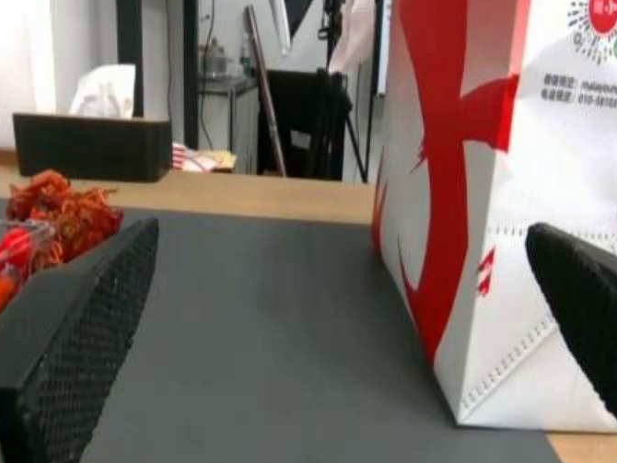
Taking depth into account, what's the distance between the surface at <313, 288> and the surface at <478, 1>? Around 25.0 centimeters, point to point.
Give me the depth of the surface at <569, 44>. That's 23.6 centimeters.
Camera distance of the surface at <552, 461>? Looks like 26.2 centimeters.
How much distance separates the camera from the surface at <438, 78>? Maybe 30.8 centimeters.
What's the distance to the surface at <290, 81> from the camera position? 276.1 centimeters or so.
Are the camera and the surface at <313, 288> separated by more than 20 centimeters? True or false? True
